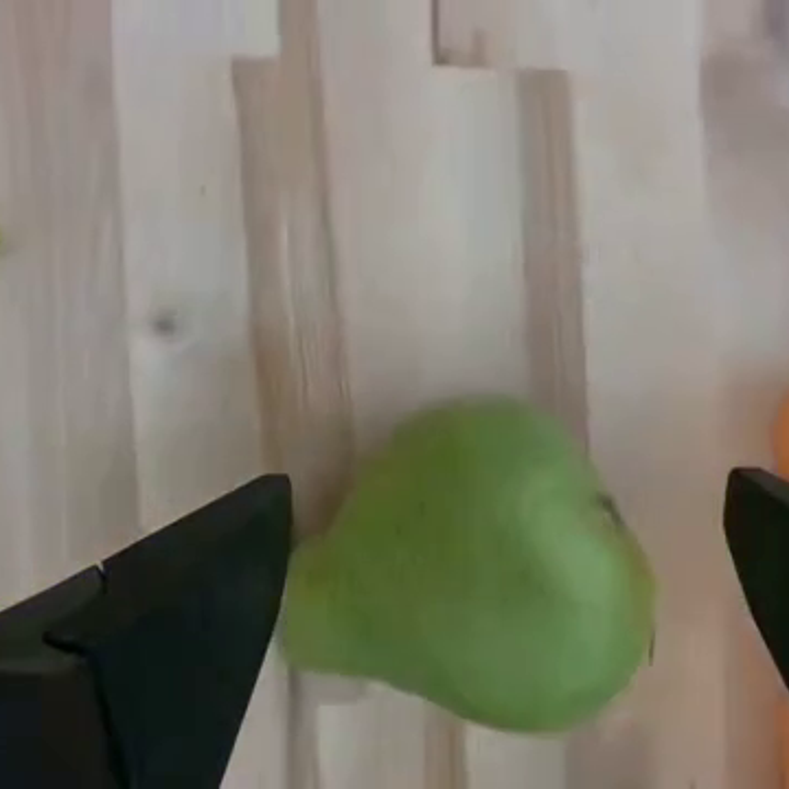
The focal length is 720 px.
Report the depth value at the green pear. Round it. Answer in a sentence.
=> It's about 6 inches away.
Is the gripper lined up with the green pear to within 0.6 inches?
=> no
